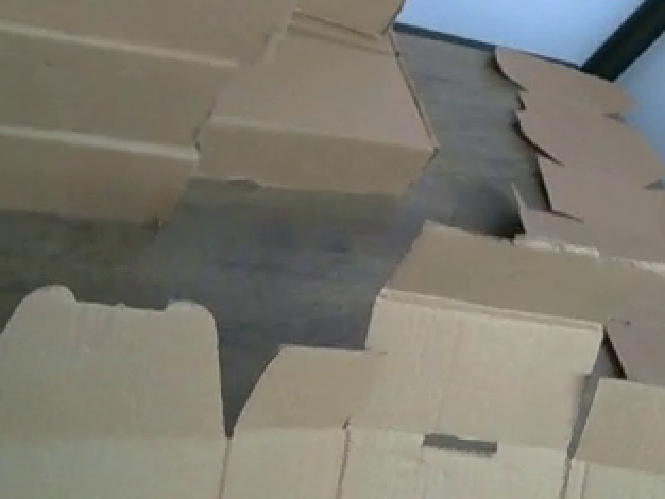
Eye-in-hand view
(1) Straight-line distance, the surface at <534, 474> to the surface at <634, 328>, in cm? Tell me briefly.
Solution: approx 37.6 centimeters
(2) the depth at the surface at <634, 328>, in cm? Tell me briefly.
Solution: About 65.9 centimeters.
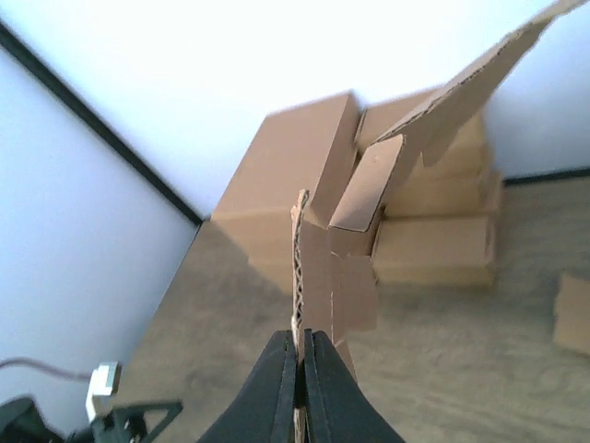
(3) Straight-line distance, the surface at <94, 411> to the surface at <273, 25>, in cm? Tell me briefly.
Solution: approx 61.6 centimeters
(4) the depth at the surface at <258, 198>, in cm? Tell me briefly.
Solution: About 53.6 centimeters.
